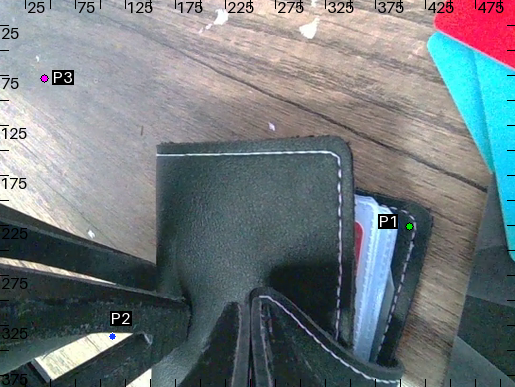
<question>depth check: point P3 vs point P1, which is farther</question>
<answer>Of point P3 and point P1, the one with the larger depth is point P3.</answer>
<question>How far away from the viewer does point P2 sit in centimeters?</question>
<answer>The camera is separated from point P2 by 16.7 centimetres.</answer>
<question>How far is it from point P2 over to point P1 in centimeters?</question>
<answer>The actual distance between point P2 and point P1 is close to 14.0 centimetres.</answer>
